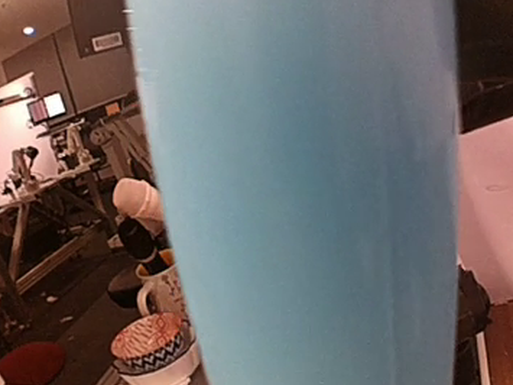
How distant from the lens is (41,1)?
3.563m

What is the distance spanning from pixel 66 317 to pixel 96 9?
2.766m

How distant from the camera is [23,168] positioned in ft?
11.869

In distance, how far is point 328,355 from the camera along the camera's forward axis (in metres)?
0.049

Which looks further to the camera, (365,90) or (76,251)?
(76,251)

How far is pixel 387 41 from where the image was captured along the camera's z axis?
3.9cm

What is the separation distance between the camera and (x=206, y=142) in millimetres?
45

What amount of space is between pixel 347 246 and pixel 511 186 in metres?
0.629

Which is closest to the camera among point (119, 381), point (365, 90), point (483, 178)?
point (365, 90)

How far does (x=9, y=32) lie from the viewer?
374.0 centimetres

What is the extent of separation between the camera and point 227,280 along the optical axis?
0.163 feet

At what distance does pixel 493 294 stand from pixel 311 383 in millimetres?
677

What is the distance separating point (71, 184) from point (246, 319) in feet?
14.093

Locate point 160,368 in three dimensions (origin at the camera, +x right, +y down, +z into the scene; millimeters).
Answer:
(-136, 238, 639)

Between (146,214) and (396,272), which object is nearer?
(396,272)

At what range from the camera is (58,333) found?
2834 mm

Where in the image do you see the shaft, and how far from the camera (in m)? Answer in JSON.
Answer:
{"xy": [309, 192], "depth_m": 0.043}

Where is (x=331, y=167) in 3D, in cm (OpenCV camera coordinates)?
(0.7, -0.2, 4.2)
